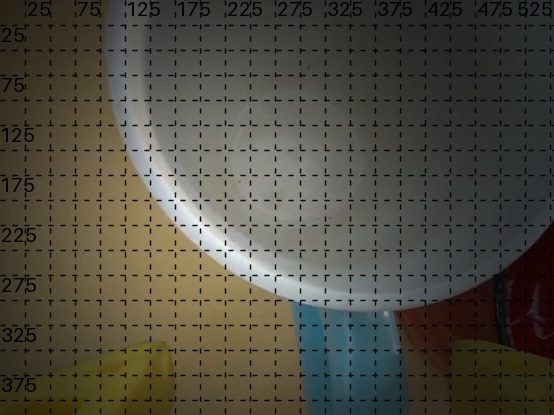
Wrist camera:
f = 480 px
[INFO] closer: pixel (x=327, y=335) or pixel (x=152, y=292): pixel (x=327, y=335)
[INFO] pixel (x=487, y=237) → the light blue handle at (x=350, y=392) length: 3.5 cm
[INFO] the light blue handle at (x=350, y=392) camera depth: 8.2 cm
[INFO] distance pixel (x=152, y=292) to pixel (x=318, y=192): 6.7 cm
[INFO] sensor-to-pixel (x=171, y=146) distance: 8.1 cm
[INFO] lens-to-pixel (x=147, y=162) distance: 7.2 cm
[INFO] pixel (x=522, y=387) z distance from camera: 6.9 cm
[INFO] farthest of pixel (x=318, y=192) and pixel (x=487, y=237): pixel (x=318, y=192)
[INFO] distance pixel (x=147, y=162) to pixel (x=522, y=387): 6.5 cm
